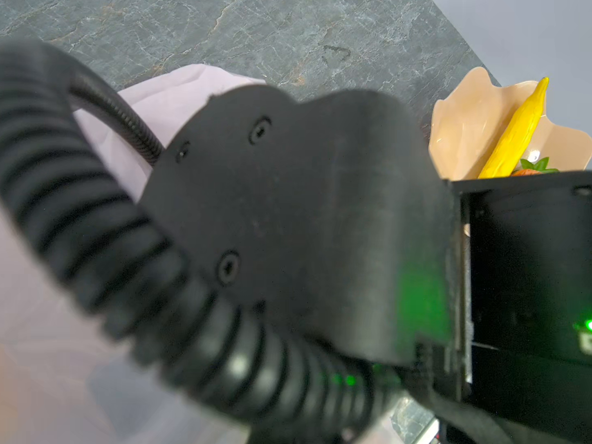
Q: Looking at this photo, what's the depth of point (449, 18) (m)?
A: About 0.495 metres
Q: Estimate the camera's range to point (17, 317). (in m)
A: About 0.237 metres
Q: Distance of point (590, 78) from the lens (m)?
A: About 0.438 metres
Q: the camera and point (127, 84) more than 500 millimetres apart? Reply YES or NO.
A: NO
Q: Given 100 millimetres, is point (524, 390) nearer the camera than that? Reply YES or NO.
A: YES
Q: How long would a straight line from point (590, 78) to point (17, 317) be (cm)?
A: About 78.3 centimetres
